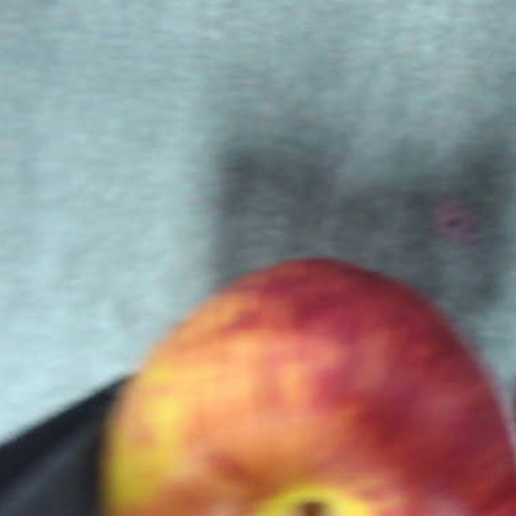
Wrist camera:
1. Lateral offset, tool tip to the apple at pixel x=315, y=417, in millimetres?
Measured sideways from the fingers, the position of the apple at pixel x=315, y=417 is 3 mm to the left.
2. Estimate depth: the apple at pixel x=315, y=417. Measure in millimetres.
Measured from the camera, the apple at pixel x=315, y=417 is 86 mm away.
